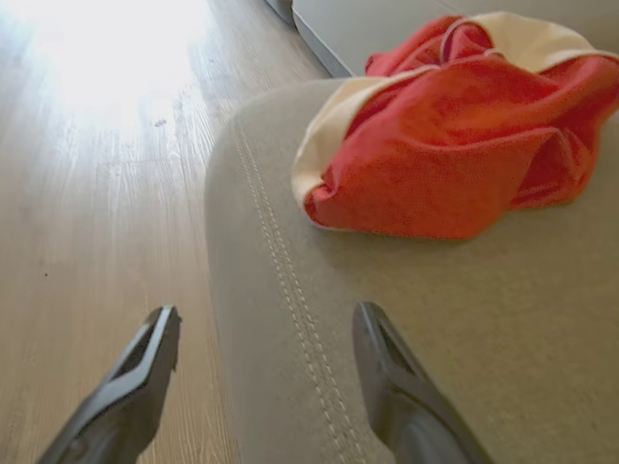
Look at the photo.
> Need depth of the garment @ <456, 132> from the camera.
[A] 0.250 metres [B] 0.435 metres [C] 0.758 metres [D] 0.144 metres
A
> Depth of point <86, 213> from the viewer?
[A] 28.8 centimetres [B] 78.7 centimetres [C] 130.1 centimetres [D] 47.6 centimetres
B
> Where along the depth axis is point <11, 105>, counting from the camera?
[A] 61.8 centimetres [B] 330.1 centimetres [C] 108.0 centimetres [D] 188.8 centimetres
C
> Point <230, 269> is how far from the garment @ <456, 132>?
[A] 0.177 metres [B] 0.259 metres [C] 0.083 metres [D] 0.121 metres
A
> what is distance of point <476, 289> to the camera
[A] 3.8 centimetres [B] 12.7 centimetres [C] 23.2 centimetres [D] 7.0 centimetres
C
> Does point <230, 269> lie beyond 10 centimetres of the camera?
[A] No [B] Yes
B
